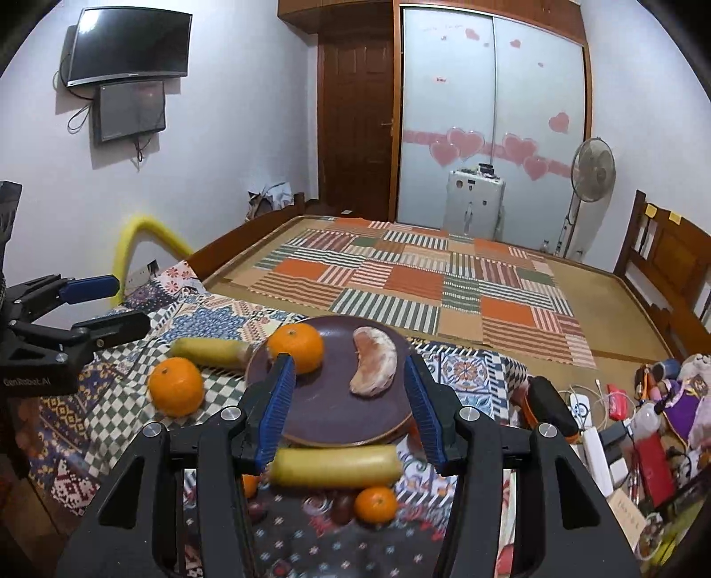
From the tangerine at (376, 503) to pixel (468, 164) it is 2105 mm.
Ranking pixel (133, 223) and pixel (282, 494) by depth, the farther comes out as pixel (133, 223).
The distance between the camera and pixel (436, 286) comes out to 846 mm.
The z-distance from the camera to pixel (468, 164) is 1718 mm.
Of pixel (212, 250) and the tangerine at (376, 503), the one nearer the lens is the tangerine at (376, 503).
The camera sees pixel (176, 383) at a depth of 228 mm.
